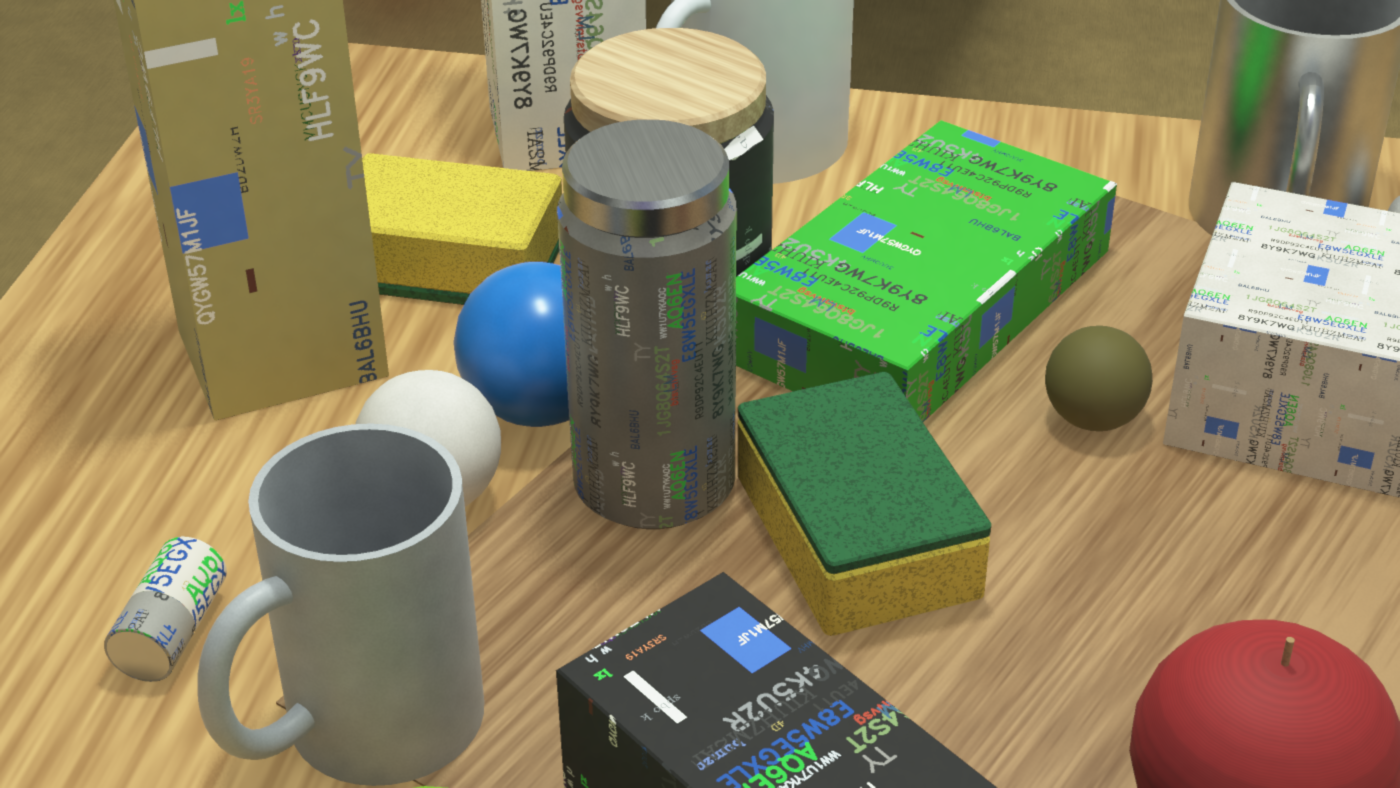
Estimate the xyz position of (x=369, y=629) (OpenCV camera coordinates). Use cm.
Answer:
(-10.5, 7.5, 67.2)

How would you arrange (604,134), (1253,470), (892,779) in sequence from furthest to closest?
(1253,470), (604,134), (892,779)

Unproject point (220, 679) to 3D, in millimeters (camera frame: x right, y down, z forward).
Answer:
(-149, 89, 659)

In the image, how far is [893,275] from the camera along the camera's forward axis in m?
0.886

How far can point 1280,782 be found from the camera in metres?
0.632

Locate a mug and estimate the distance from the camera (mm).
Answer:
[357, 615], 668 mm

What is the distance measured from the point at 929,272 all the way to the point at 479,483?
0.216 metres

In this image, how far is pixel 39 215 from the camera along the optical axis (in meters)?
2.218

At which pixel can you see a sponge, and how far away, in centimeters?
(455, 224), 92.5 centimeters

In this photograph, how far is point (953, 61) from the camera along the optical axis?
246.1cm

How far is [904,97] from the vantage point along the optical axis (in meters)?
1.080

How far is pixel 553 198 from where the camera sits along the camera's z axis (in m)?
0.948

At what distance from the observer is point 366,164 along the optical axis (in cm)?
96.5

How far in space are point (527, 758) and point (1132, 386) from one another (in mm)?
286

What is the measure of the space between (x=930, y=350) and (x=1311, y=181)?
0.188m

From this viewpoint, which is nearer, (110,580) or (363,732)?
(363,732)

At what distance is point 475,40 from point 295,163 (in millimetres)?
1725

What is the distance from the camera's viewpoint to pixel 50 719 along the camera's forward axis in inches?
29.26

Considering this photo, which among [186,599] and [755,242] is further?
[755,242]
